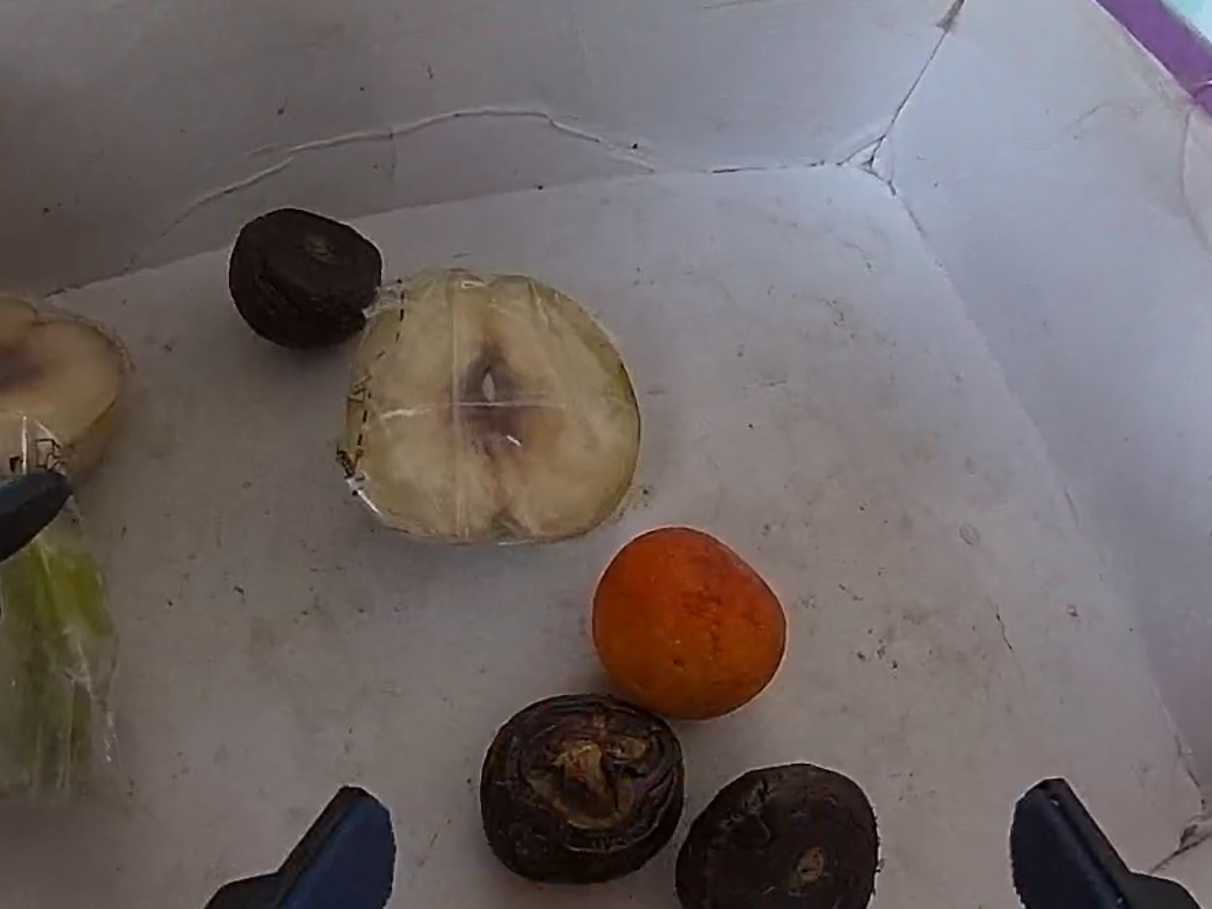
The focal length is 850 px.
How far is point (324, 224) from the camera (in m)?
0.177
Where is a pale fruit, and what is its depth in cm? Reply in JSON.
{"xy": [491, 418], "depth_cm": 16.4}
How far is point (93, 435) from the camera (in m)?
0.145
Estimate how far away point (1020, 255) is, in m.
0.227
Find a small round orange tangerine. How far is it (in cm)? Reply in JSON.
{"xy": [688, 629], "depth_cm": 15.3}
